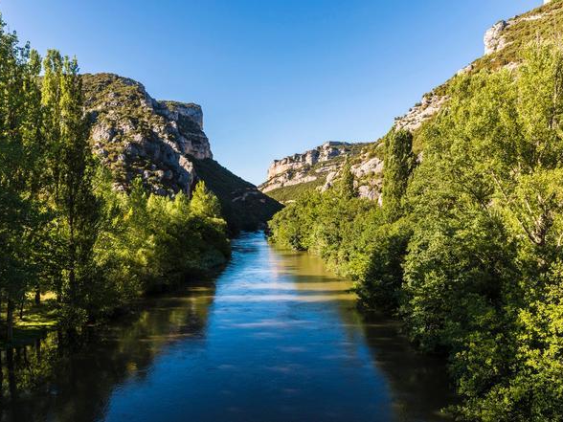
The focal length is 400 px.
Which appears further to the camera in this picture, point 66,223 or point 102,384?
point 66,223

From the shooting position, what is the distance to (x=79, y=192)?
34334 mm

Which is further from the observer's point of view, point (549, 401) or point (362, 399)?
point (362, 399)

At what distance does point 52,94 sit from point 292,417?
1237 inches

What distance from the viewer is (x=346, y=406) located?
22523mm

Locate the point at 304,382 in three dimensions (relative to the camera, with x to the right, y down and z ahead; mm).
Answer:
(1412, 10837, 25576)

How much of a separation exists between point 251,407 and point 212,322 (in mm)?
17720

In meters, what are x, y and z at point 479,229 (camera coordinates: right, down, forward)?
(12.51, 1.16, 25.93)

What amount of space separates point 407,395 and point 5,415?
2208cm

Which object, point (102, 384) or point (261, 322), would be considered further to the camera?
point (261, 322)

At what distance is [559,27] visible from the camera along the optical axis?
91.7 ft

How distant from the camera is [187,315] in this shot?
42.4 meters

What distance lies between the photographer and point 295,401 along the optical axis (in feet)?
75.7

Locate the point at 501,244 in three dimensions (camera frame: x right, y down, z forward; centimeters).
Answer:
(1315, 201, 2456)

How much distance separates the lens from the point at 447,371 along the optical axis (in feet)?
87.6

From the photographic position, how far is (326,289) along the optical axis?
56.3 metres

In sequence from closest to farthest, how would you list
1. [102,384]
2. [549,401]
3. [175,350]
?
[549,401] → [102,384] → [175,350]

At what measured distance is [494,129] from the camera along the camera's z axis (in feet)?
81.0

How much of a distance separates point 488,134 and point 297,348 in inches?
805

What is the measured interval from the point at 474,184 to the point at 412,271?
26.5 feet

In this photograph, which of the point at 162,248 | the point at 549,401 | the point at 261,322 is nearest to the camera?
the point at 549,401

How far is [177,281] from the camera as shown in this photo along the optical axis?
59300mm

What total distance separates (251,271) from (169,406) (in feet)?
168
